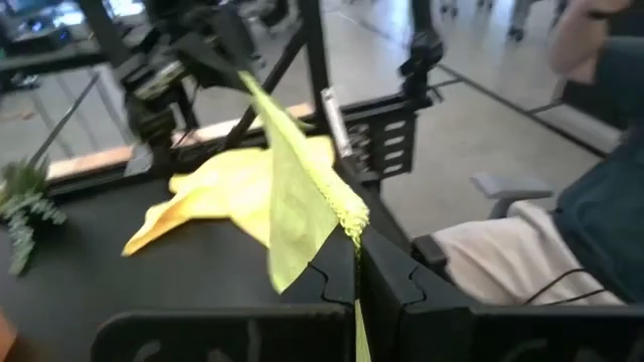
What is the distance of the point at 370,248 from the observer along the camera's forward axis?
84 millimetres

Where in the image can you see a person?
(604, 201)

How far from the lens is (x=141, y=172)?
68.2cm

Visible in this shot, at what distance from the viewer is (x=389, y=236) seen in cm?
49.4

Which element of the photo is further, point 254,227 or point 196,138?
point 196,138

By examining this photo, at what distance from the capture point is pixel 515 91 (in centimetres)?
257.5

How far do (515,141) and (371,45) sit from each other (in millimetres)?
2204

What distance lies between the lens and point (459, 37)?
367.3cm

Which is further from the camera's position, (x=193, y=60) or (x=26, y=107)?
(x=26, y=107)

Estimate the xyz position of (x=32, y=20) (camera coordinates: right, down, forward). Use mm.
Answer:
(-933, -525, 1033)

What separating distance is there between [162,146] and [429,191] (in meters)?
1.45

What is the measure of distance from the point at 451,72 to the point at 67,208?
10.080 ft

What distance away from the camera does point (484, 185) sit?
0.87 metres

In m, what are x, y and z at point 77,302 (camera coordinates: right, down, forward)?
(-0.356, 0.170, 0.465)

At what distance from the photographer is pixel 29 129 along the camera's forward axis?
301.3 cm

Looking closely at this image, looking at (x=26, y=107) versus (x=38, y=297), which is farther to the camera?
(x=26, y=107)

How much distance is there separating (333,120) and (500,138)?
182.5 centimetres

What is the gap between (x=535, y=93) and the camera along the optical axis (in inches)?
99.43
